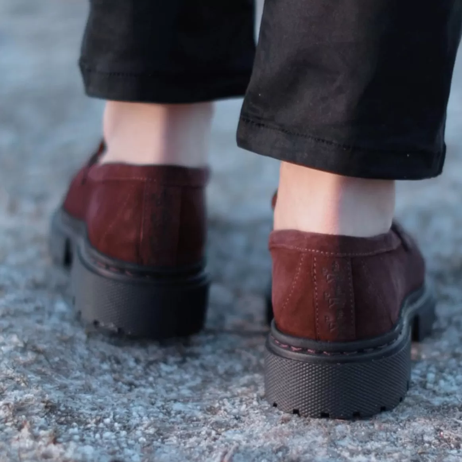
Tell me the distance between the camera and the right shoe at pixel (343,322). (Unit: inches)
22.5
If I'm looking through this camera, how far away is the suede upper at pixel (343,283)? (Unit: inches)
22.5
does point (279,272) sit further than 15 inches away from the lens
Yes
Please report the distance between the lens and the rubber outsole at pixel (346,370). (Unit: inches)
22.5
